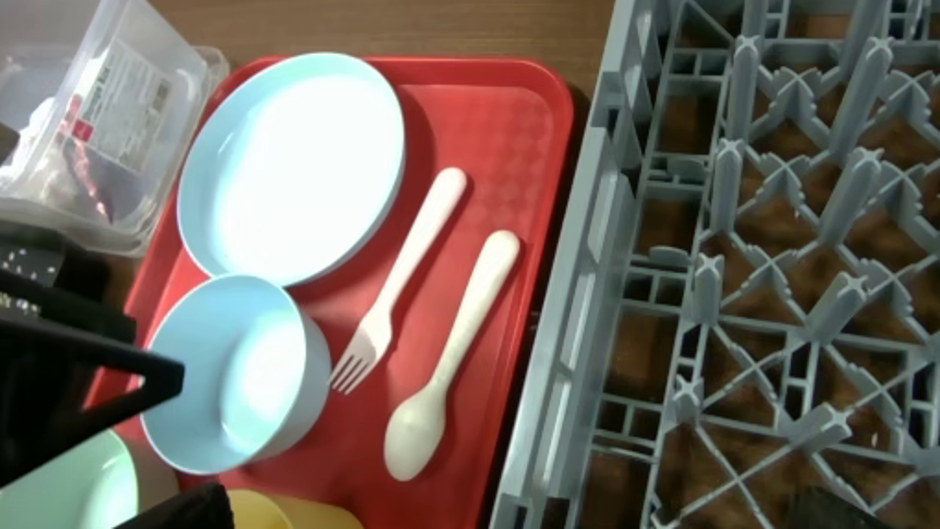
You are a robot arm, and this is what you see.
Q1. Is the horizontal gap from the plate located at (295, 159) to the left edge bigger than half the image width?
A1. No.

Q2. After mirroring the image top-to-bottom, is the plate located at (295, 159) on the right or left side?
A2. Left.

